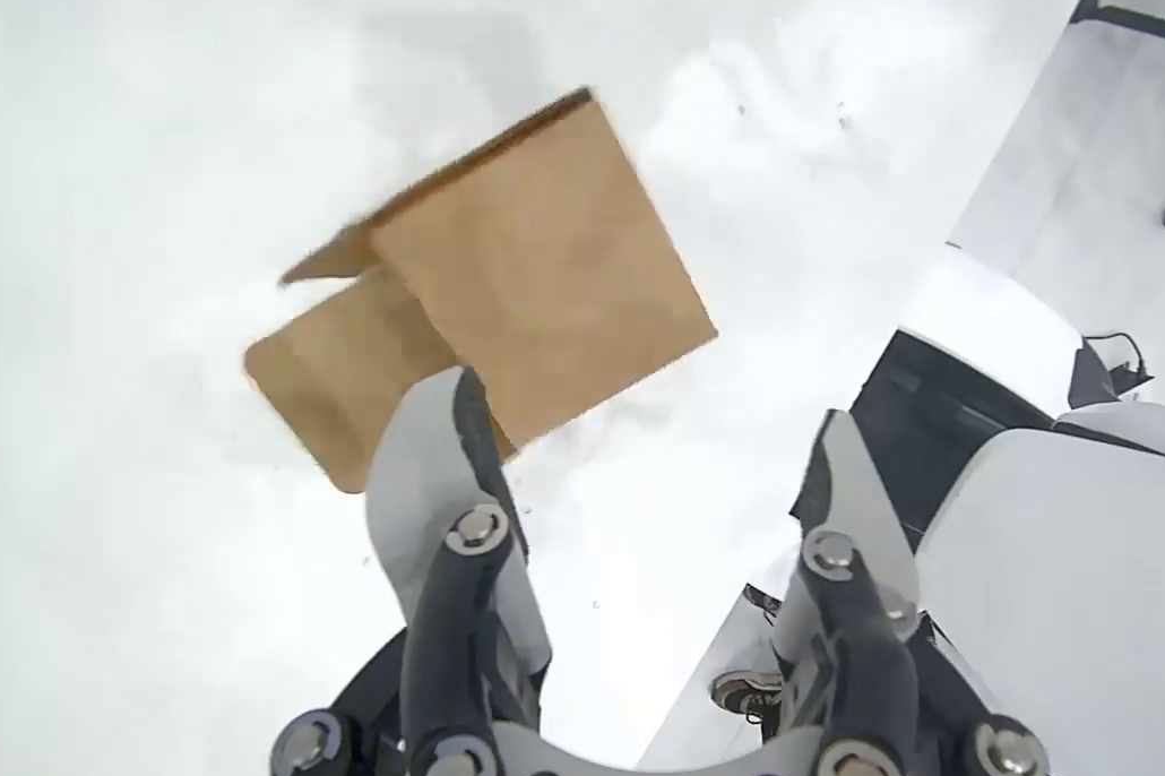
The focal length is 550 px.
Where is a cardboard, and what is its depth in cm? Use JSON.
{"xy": [529, 261], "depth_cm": 16.4}
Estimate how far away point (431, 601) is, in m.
0.08
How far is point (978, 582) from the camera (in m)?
0.33
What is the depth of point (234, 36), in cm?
19.1
